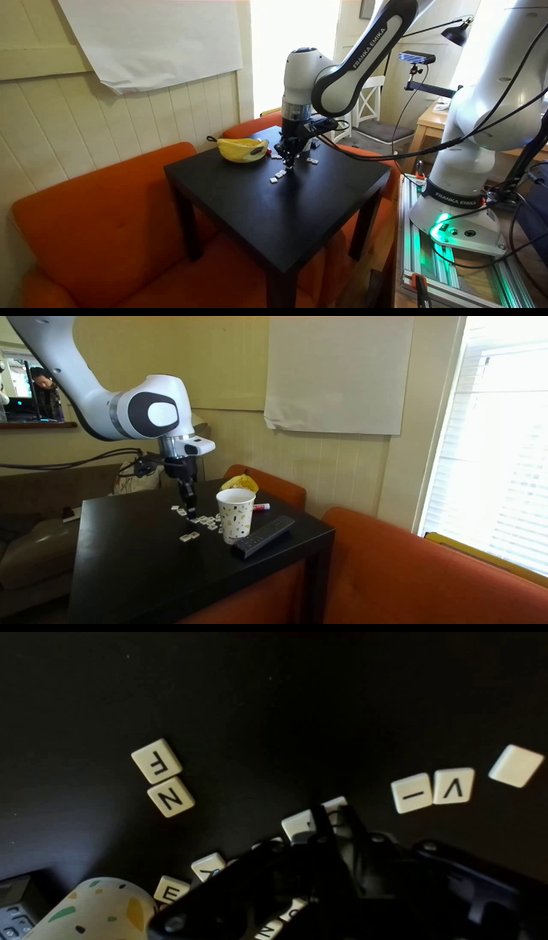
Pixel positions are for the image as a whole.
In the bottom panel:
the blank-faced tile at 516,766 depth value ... 16.2 centimetres.
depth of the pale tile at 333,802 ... 17.3 centimetres.
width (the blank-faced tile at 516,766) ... 2.1 centimetres.
